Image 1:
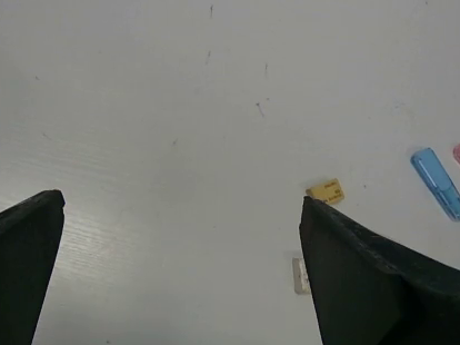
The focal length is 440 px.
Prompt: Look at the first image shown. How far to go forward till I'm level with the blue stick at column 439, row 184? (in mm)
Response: 192 mm

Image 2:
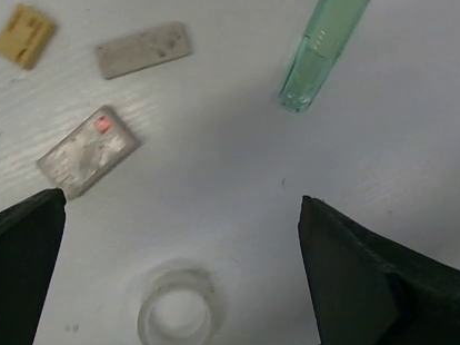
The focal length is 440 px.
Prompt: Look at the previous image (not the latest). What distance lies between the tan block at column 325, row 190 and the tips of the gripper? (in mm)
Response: 308 mm

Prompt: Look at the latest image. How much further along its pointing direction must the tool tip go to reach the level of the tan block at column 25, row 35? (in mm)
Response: 130 mm

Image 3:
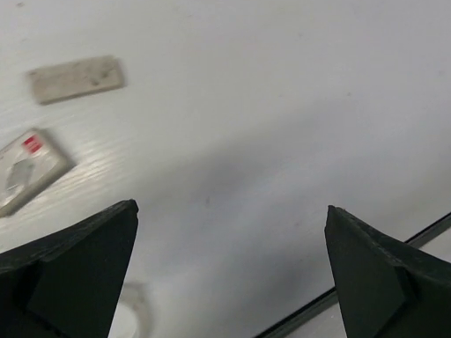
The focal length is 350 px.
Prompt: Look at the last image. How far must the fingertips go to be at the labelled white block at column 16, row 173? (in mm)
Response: 142 mm

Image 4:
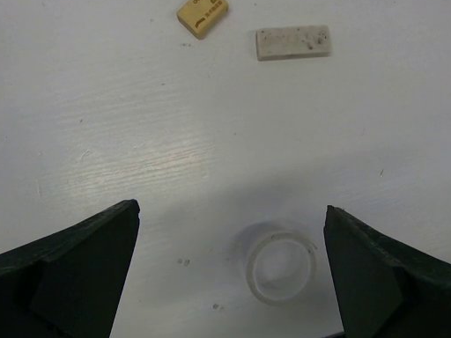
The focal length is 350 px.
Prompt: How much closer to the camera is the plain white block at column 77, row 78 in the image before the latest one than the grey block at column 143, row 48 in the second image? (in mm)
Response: 36 mm

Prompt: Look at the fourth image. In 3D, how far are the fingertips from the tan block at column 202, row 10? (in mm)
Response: 165 mm

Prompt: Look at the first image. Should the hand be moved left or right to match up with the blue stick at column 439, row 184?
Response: Right

